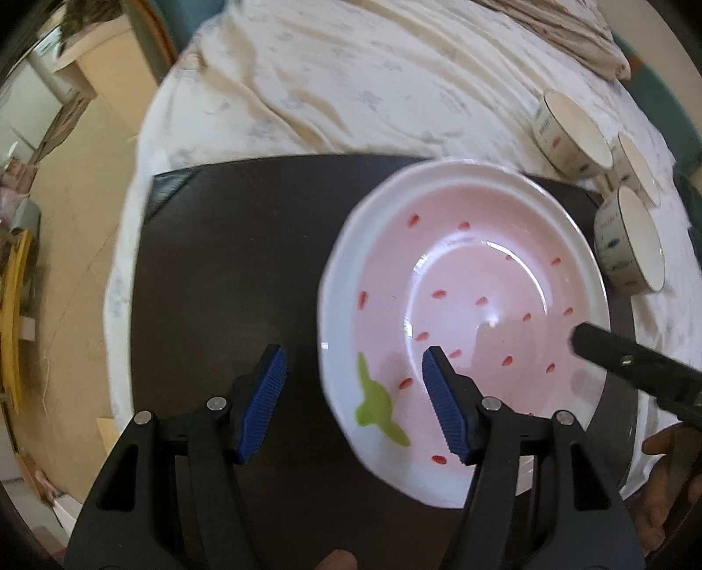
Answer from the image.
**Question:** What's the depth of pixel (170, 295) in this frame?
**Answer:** ~151 mm

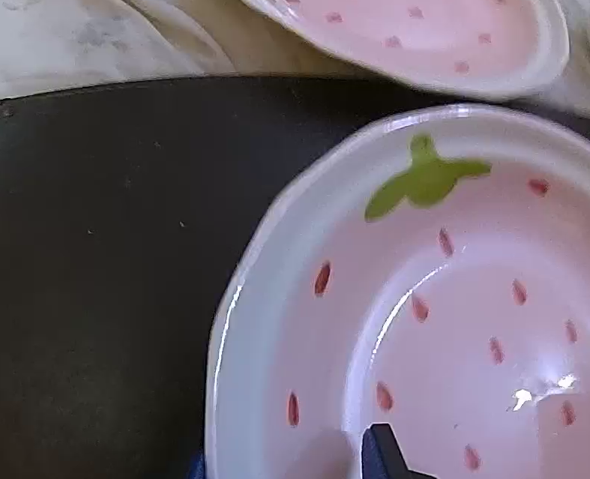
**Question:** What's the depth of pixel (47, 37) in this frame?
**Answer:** ~184 mm

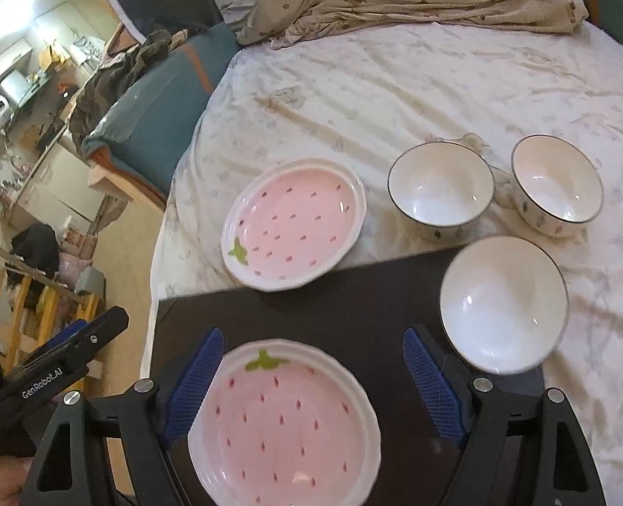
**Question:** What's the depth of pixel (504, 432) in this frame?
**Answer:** ~47 mm

